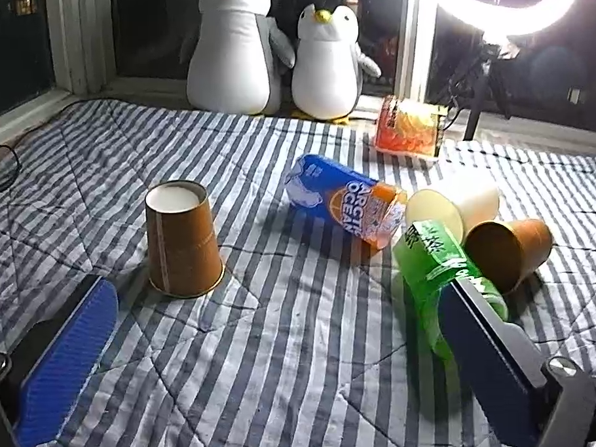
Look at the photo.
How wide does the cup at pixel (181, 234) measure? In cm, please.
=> It measures about 5.9cm.
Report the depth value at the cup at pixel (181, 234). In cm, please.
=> Roughly 32.2cm from the viewpoint.
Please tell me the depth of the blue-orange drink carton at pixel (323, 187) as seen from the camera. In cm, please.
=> Roughly 42.3cm from the viewpoint.
